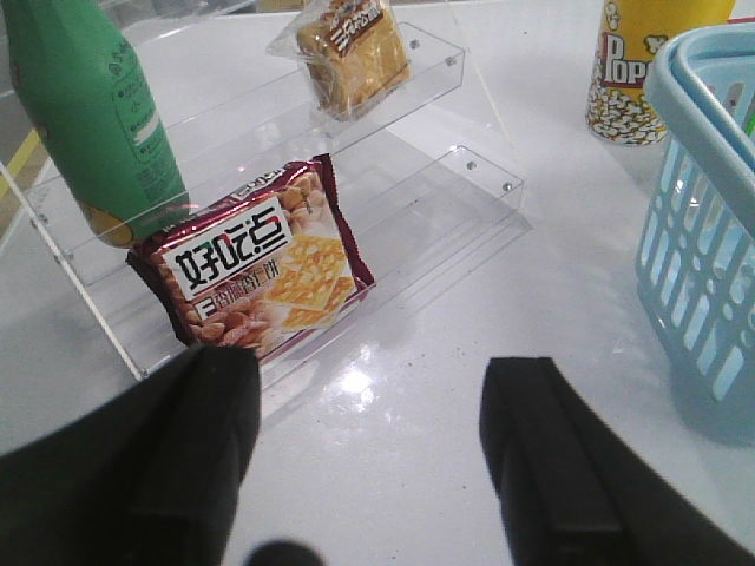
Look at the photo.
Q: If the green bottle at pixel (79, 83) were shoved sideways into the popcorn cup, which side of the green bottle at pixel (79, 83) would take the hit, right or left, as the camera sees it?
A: right
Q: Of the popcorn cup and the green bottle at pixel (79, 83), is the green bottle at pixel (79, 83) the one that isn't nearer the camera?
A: no
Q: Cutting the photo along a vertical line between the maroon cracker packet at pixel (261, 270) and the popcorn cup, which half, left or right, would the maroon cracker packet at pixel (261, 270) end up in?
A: left
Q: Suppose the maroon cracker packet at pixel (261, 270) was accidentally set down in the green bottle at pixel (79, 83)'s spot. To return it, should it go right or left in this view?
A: right
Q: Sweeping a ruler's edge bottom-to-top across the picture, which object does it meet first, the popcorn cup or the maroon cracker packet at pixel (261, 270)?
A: the maroon cracker packet
